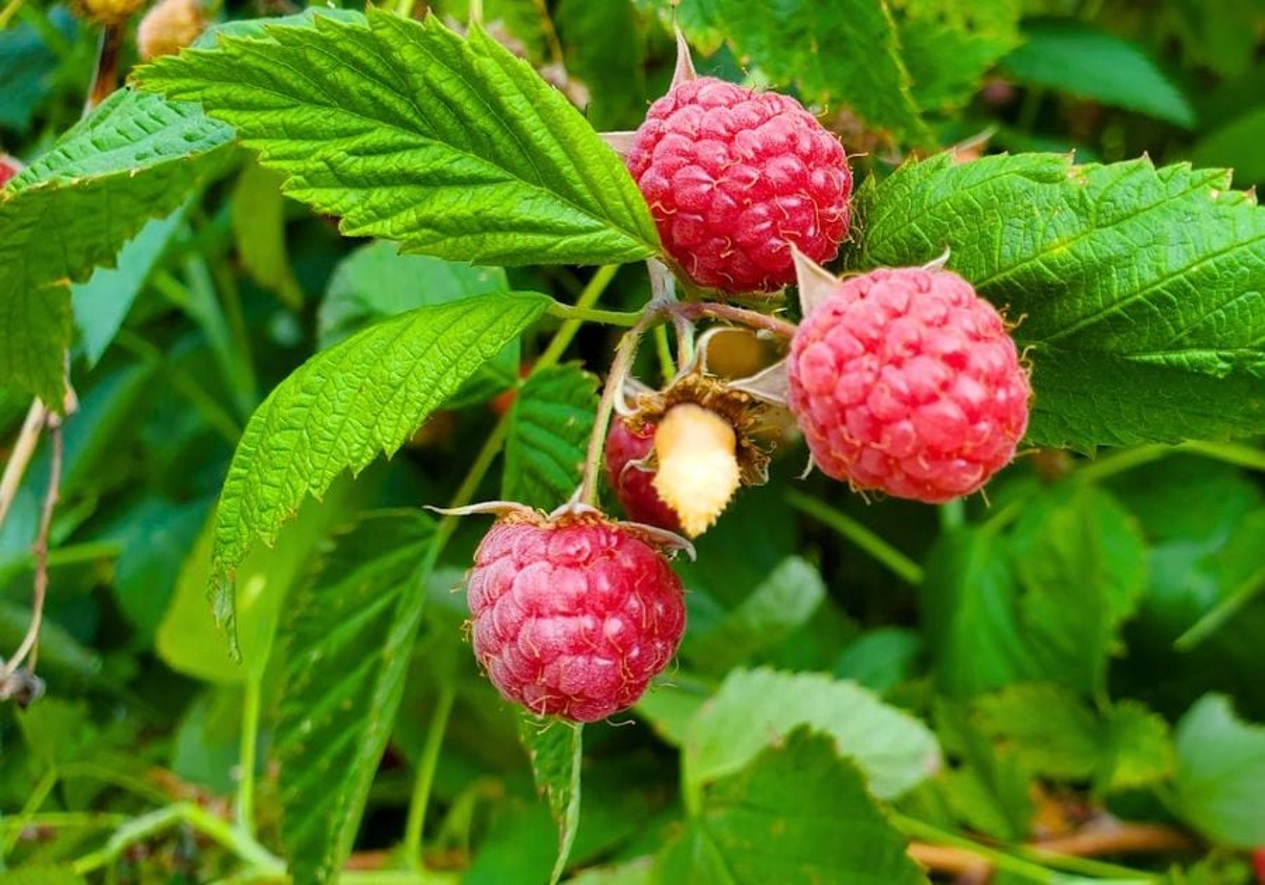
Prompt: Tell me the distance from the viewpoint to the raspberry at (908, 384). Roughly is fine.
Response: 0.14 meters

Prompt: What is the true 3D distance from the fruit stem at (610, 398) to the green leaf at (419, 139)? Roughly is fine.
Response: 0.03 meters

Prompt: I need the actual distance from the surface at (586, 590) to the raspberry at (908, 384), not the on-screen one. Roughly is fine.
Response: 0.03 meters

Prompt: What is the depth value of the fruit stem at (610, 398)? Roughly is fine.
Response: 0.15 meters

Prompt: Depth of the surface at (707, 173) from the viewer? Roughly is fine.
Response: 0.15 meters

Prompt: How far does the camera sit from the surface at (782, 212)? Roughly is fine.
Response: 0.15 meters

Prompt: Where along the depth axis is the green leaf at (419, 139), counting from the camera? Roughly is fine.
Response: 0.16 meters

